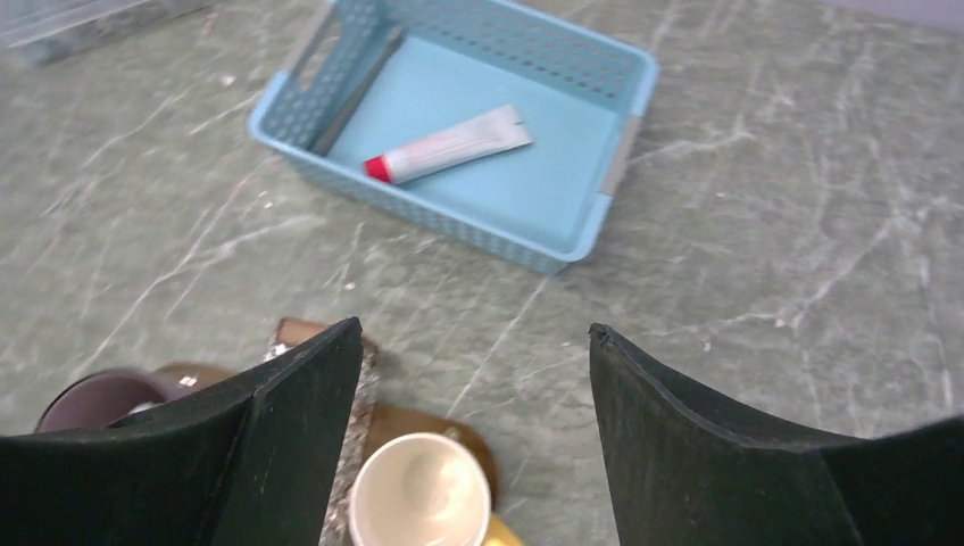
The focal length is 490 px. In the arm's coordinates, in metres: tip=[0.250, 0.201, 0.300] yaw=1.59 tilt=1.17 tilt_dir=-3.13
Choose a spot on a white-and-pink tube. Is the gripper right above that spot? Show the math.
White-and-pink tube: pixel (493, 133)
Where the gripper would land: (486, 390)
Error right in the image ≈ 0.008 m
Error up in the image ≈ 0.243 m
Image right, in the arm's axes = (cos(yaw), sin(yaw)) = (cos(1.59), sin(1.59)) = (-0.019, 1.000)
Image up, in the arm's axes = (-sin(yaw), cos(yaw)) = (-1.000, -0.019)
Move = error right × image right + error up × image up = 0.008 × (-0.019, 1.000) + 0.243 × (-1.000, -0.019) = (-0.243, 0.003) m
Target = tip + move = (0.250, 0.201) + (-0.243, 0.003) = (0.007, 0.204) m
Distance to move = √((-0.243)² + 0.003²) = 0.243 m
Lined up (within 0.02 m)? 0.243 ≥ 0.02, so no
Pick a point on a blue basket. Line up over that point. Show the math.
Blue basket: pixel (487, 56)
Where the gripper would land: (486, 390)
Error right in the image ≈ 0.001 m
Error up in the image ≈ 0.335 m
Image right, in the arm's axes = (cos(yaw), sin(yaw)) = (cos(1.59), sin(1.59)) = (-0.019, 1.000)
Image up, in the arm's axes = (-sin(yaw), cos(yaw)) = (-1.000, -0.019)
Move = error right × image right + error up × image up = 0.001 × (-0.019, 1.000) + 0.335 × (-1.000, -0.019) = (-0.335, -0.005) m
Target = tip + move = (0.250, 0.201) + (-0.335, -0.005) = (-0.085, 0.196) m
Distance to move = √((-0.335)² + (-0.005)²) = 0.335 m
Lined up to begin with (within 0.02 m)? 0.335 ≥ 0.02, so no
